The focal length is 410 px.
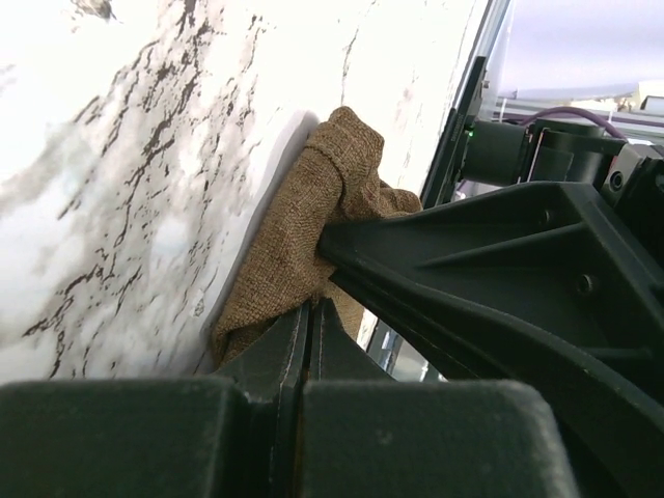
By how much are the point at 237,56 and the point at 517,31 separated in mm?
654

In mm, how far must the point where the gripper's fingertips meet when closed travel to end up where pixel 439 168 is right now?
274

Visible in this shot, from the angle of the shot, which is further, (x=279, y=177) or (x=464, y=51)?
(x=464, y=51)

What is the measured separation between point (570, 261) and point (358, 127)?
75mm

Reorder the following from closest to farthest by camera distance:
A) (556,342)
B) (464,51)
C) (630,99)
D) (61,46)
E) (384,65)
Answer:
1. (61,46)
2. (556,342)
3. (384,65)
4. (464,51)
5. (630,99)

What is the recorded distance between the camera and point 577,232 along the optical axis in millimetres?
113

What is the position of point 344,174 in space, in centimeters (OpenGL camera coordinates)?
(0.3, 2.4, -12.4)

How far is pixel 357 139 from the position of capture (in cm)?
12.9

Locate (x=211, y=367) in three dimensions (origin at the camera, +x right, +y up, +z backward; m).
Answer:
(-0.036, -0.034, -0.119)

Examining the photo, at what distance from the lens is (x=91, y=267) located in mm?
74

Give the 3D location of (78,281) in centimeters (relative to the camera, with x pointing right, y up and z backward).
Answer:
(-4.6, -0.5, -7.2)

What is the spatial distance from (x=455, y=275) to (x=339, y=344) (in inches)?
1.75

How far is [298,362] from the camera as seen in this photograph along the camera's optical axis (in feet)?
0.28

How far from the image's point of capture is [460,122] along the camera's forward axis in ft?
1.30

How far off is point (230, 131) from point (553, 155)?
1.133 ft

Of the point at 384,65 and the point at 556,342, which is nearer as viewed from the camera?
the point at 556,342

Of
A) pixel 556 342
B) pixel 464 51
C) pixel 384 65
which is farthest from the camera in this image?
pixel 464 51

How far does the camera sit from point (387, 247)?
0.422ft

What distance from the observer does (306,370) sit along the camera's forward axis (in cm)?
8.3

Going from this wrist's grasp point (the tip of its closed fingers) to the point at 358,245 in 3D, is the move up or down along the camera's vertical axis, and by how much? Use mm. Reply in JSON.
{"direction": "up", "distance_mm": 21}

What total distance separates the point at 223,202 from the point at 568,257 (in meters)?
0.10

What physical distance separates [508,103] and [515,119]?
3.5 cm

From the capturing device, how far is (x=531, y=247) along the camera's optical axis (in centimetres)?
11.7

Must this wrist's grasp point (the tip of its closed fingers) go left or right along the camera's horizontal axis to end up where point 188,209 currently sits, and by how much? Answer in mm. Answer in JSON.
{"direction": "left", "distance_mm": 27}

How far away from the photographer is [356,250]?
0.419ft

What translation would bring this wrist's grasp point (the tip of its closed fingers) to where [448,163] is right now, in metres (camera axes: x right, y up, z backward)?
(0.114, 0.105, -0.236)

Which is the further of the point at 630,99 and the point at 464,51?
the point at 630,99
